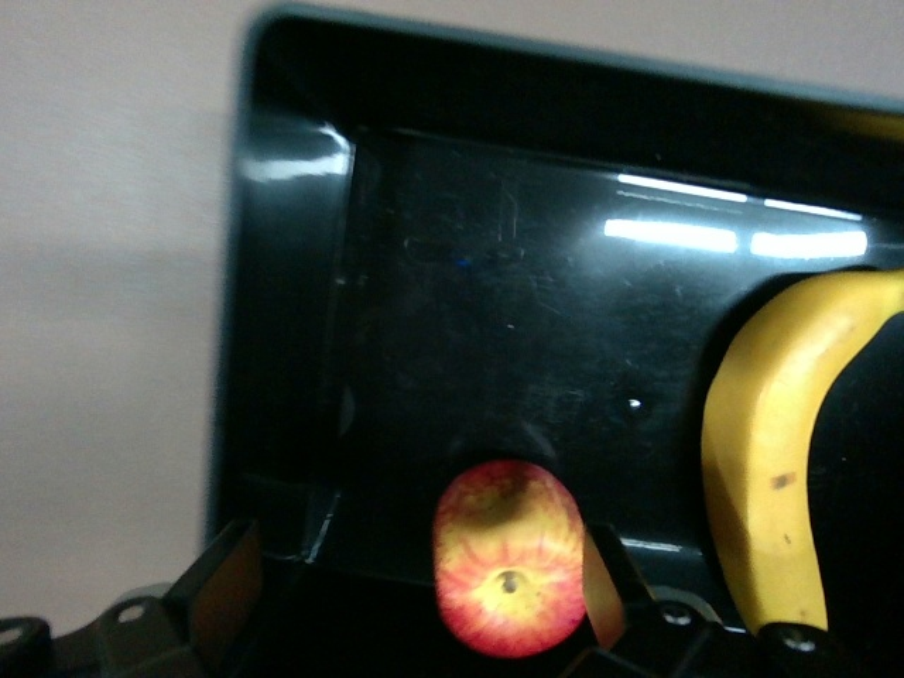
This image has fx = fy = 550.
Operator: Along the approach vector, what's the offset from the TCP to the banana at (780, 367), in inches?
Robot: 2.3
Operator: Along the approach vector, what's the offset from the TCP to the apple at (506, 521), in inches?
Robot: 1.7
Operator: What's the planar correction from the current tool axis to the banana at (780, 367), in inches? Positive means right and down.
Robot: (5.5, -1.9)
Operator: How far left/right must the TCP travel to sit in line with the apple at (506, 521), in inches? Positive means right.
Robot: 1.2
